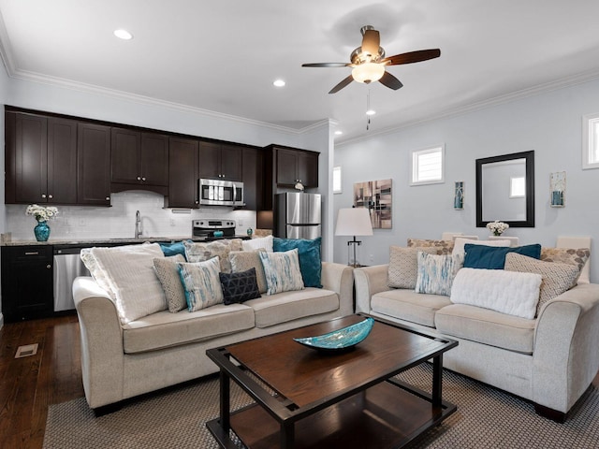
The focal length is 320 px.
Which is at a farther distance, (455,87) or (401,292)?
(455,87)

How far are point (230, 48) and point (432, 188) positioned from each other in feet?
12.8

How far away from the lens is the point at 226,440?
1503 millimetres

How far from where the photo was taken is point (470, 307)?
237 centimetres

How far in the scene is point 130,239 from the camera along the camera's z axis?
423 cm

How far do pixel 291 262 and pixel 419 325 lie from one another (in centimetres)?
121

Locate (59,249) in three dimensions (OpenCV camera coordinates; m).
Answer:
(-2.75, 0.28, 3.72)

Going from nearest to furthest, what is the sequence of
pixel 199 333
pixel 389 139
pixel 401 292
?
pixel 199 333
pixel 401 292
pixel 389 139

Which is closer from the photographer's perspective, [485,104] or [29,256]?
[29,256]

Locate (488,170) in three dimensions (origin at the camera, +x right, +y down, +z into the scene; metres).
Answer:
(2.82, -0.81, 4.85)

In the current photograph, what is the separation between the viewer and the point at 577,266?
2.25 m

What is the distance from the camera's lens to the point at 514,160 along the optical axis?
4.57m

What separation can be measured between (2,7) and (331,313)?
385 centimetres

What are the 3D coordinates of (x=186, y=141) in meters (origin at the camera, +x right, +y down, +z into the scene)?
(-1.70, -1.25, 4.89)

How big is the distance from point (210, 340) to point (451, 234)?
13.7 feet

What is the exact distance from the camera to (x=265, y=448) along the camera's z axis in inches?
55.9

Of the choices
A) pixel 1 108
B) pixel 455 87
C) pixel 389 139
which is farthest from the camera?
pixel 389 139

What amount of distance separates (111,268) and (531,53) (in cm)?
445

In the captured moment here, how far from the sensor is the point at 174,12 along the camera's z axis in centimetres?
277

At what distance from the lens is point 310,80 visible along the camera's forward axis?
4.09 metres

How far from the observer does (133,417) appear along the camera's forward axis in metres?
1.85

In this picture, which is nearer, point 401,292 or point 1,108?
point 401,292

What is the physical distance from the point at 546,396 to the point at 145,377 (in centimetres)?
232
